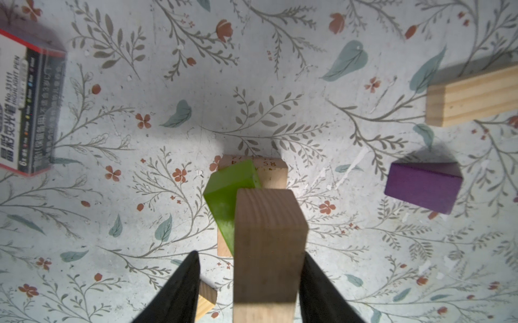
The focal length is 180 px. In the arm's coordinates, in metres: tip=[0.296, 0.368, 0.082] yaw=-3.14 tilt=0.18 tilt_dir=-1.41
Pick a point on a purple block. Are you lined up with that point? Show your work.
Purple block: pixel (425, 184)
Spot straight below the gripper: (247, 261)
Error right in the picture ≈ 0.139 m
Error up in the picture ≈ 0.016 m
Picture right, in the arm's axes = (cos(yaw), sin(yaw)) = (cos(-3.14), sin(-3.14)) = (-1.000, -0.002)
Picture up, in the arm's axes = (-sin(yaw), cos(yaw)) = (0.002, -1.000)
Move = error right × picture right + error up × picture up = 0.139 × (-1.000, -0.002) + 0.016 × (0.002, -1.000) = (-0.139, -0.016) m
Target = tip + move = (0.296, 0.368) + (-0.139, -0.016) = (0.157, 0.352) m
Length of the move = √((-0.139)² + (-0.016)²) = 0.140 m
Lined up (within 0.02 m)? 0.140 ≥ 0.02, so no
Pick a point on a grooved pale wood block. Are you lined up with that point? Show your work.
Grooved pale wood block: pixel (207, 294)
Spot straight below the gripper: (247, 261)
Error right in the picture ≈ -0.044 m
Error up in the picture ≈ -0.109 m
Picture right, in the arm's axes = (cos(yaw), sin(yaw)) = (cos(-3.14), sin(-3.14)) = (-1.000, -0.002)
Picture up, in the arm's axes = (-sin(yaw), cos(yaw)) = (0.002, -1.000)
Move = error right × picture right + error up × picture up = -0.044 × (-1.000, -0.002) + (-0.109) × (0.002, -1.000) = (0.044, 0.109) m
Target = tip + move = (0.296, 0.368) + (0.044, 0.109) = (0.340, 0.477) m
Length of the move = √(0.044² + 0.109²) = 0.118 m
Lined up (within 0.02 m)? 0.118 ≥ 0.02, so no
